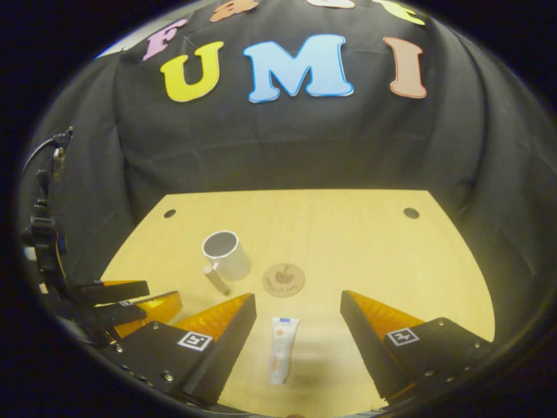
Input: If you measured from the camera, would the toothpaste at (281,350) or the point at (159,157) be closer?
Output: toothpaste at (281,350)
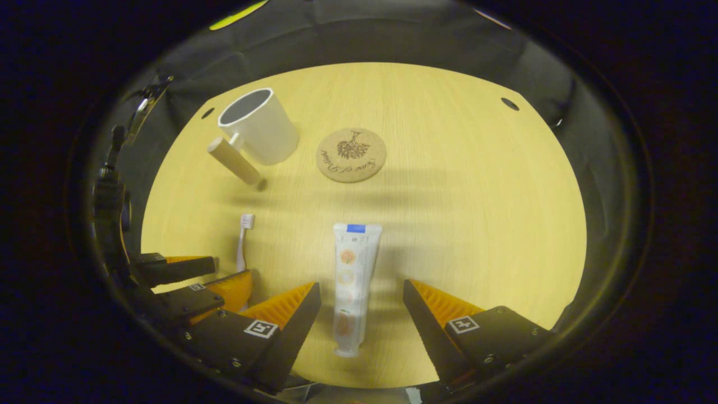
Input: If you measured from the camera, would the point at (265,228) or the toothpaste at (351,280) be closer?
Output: toothpaste at (351,280)
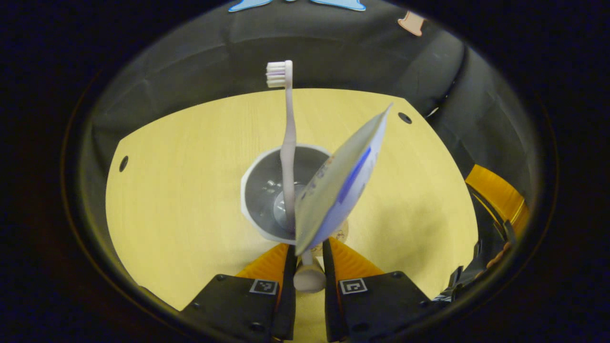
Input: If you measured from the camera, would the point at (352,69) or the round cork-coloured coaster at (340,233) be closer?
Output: round cork-coloured coaster at (340,233)
